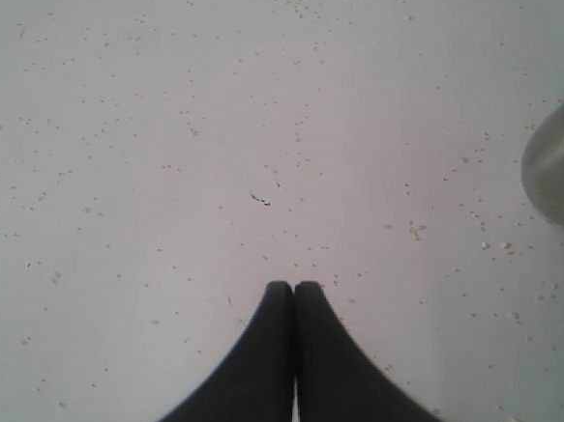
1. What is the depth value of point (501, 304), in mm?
296
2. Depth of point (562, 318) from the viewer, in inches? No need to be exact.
11
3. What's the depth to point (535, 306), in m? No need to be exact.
0.29
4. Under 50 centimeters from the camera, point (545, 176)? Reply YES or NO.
YES
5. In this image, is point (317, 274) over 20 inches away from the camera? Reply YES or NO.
NO
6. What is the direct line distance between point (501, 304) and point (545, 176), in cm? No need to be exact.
8
